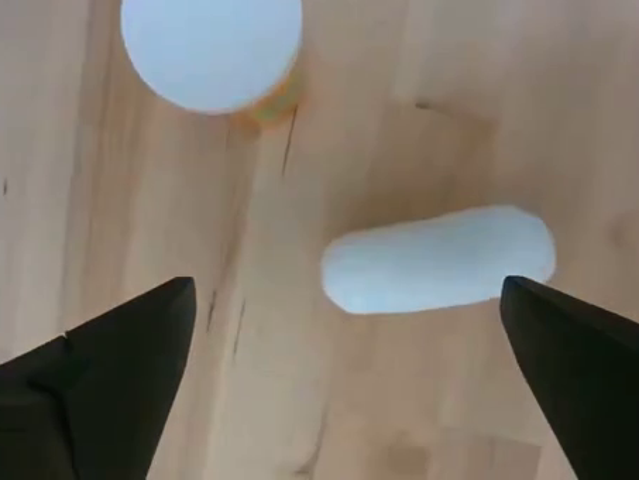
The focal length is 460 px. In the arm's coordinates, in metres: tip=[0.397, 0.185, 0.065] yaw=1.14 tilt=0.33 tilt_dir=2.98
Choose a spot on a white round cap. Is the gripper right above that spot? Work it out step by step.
White round cap: at (212, 36)
Spot straight below the gripper: (363, 265)
Offset right in the picture ≈ -0.046 m
Offset up in the picture ≈ 0.074 m
Picture right, in the arm's axes = (cos(yaw), sin(yaw)) = (cos(1.14), sin(1.14)) = (0.418, 0.909)
Picture up, in the arm's axes = (-sin(yaw), cos(yaw)) = (-0.909, 0.418)
Move = offset right · picture right + offset up · picture up = -0.046 · (0.418, 0.909) + 0.074 · (-0.909, 0.418) = (-0.086, -0.011) m
Goal = tip + move = (0.397, 0.185) + (-0.086, -0.011) = (0.311, 0.174) m
Distance to move = √((-0.086)² + (-0.011)²) = 0.087 m
Lined up (within 0.02 m)? 0.087 ≥ 0.02, so no
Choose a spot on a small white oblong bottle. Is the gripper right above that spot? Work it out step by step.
Small white oblong bottle: at (436, 260)
Spot straight below the gripper: (363, 265)
Offset right in the picture ≈ 0.029 m
Offset up in the picture ≈ 0.002 m
Picture right, in the arm's axes = (cos(yaw), sin(yaw)) = (cos(1.14), sin(1.14)) = (0.418, 0.909)
Picture up, in the arm's axes = (-sin(yaw), cos(yaw)) = (-0.909, 0.418)
Move = offset right · picture right + offset up · picture up = 0.029 · (0.418, 0.909) + 0.002 · (-0.909, 0.418) = (0.010, 0.027) m
Goal = tip + move = (0.397, 0.185) + (0.010, 0.027) = (0.407, 0.212) m
Distance to move = √(0.010² + 0.027²) = 0.029 m
Lined up (within 0.02 m)? 0.029 ≥ 0.02, so no
